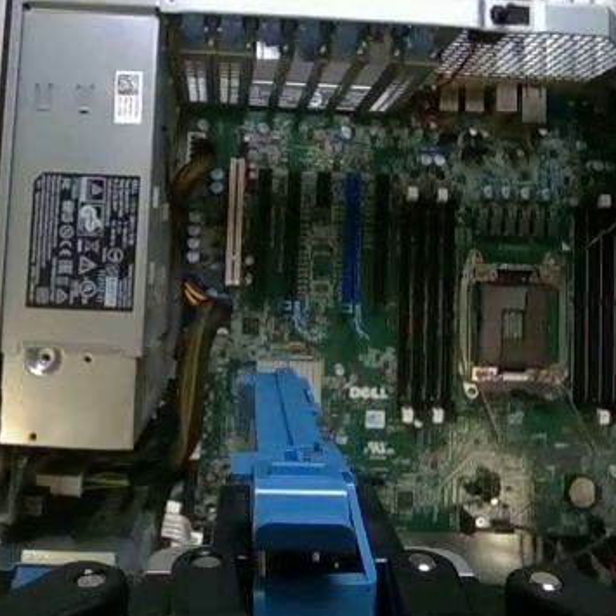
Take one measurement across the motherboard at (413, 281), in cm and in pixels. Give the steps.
Real size ~ 29.4 cm
Endpoints: (410, 113), (418, 536)
Apparent size = sqrt((418 - 410)**2 + (536 - 113)**2) = 423 px
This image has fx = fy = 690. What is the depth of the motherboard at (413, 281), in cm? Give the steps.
Distance from the camera = focal length * real size / apparent size = 690 * 29.4 / 423 = 48.0 cm
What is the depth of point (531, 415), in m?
0.47
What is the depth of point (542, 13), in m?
0.34
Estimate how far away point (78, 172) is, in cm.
32.6
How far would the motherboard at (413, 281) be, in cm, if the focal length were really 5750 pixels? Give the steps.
Distance from the camera = focal length * real size / apparent size = 5750 * 29.4 / 423 = 399.6 cm
